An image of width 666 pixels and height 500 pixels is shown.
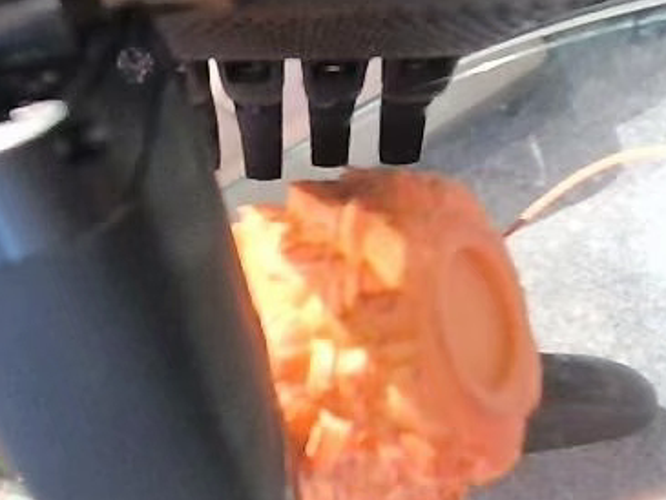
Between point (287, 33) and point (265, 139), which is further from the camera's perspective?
point (265, 139)

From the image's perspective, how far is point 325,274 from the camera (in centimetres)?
12.8

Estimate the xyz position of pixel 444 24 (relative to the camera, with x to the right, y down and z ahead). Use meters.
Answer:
(0.014, -0.029, 0.070)

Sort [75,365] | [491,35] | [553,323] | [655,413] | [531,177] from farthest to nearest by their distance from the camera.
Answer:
[531,177] > [553,323] > [655,413] > [491,35] > [75,365]

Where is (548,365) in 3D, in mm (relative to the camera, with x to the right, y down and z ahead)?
(66, 35, 178)

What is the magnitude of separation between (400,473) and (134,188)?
0.331ft

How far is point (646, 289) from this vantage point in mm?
178

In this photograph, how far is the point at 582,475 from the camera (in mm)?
172

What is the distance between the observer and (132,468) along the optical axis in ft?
0.203

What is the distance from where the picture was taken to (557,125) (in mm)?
222

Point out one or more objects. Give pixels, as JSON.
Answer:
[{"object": "pineapple", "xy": [400, 356]}]

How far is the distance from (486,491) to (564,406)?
0.042m

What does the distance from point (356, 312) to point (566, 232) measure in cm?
11.3

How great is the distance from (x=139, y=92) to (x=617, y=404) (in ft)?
0.540

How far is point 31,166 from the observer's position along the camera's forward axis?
0.142 ft

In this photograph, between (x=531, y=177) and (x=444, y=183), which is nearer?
(x=444, y=183)

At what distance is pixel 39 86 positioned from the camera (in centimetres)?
4.8

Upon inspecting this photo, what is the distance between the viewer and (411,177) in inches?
5.44
